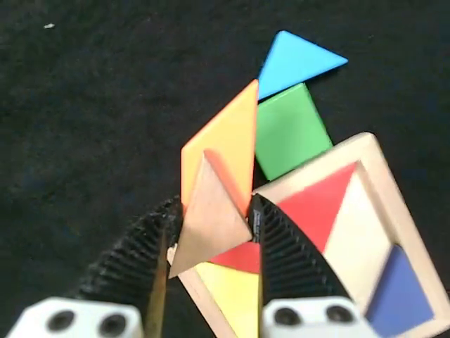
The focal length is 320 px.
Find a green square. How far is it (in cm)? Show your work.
Location: (291, 132)
Edge pixels: (270, 99), (301, 162)
Span in pixels = √((301 − 270)² + (162 − 99)²) = 70 px
Actual span ≈ 3.5 cm
Depth = focal length × actual span ÷ span in pixels = 320 × 3.5 ÷ 70 = 16.0 cm
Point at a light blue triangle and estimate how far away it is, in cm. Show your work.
Location: (296, 60)
Edge pixels: (283, 31), (303, 80)
Span in pixels = √((303 − 283)² + (80 − 31)²) = 53 px
Actual span ≈ 2.5 cm
Depth = focal length × actual span ÷ span in pixels = 320 × 2.5 ÷ 53 = 15.1 cm
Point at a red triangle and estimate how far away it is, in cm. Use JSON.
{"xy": [313, 208], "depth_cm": 16.6}
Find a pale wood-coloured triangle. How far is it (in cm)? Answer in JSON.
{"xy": [214, 228], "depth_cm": 12.2}
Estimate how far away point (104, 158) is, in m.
0.168
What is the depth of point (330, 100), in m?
0.168
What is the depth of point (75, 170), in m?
0.168
